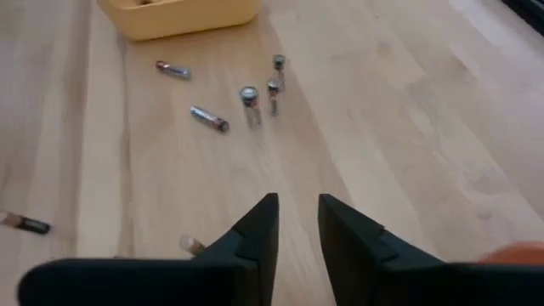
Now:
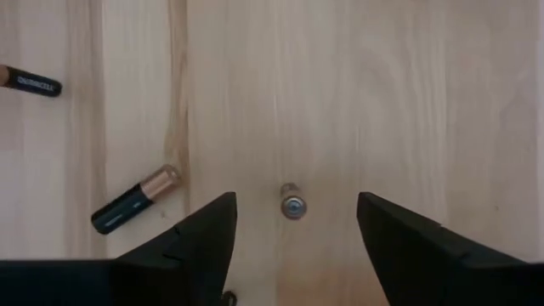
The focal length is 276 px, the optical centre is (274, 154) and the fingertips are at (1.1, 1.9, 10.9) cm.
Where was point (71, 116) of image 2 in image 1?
[54, 248]
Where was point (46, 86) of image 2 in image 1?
[40, 225]
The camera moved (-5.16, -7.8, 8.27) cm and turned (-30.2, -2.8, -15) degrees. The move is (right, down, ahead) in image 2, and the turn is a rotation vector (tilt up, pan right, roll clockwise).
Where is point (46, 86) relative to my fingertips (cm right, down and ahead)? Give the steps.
Same point in image 1: (40, 225)
Lens distortion: small
With the camera's turn undone = (40, 225) rotated by (30.2, 2.8, 15) degrees = (57, 13)
Shift in y = 13 - 86 = -73 px
Pixels from centre = 13 - 154 = -141 px
Depth = (focal length * move down - pixels from centre * move ahead) / shift = (276 * (-7.8) - (-141) * 8.27) / (-73) = (-2152.8 - (-1166.07)) / (-73) = -986.73 / (-73) = 13.5 cm
Right of the camera: about -11.3 cm
Down from the camera: about -3.4 cm
From the fingertips = (right, down, depth) - fingertips = (-11.3, -3.4, 13.5) - (1.1, 1.9, 10.9) = (-12.4, -5.3, 2.6) cm
Is that point where the fingertips would close? no
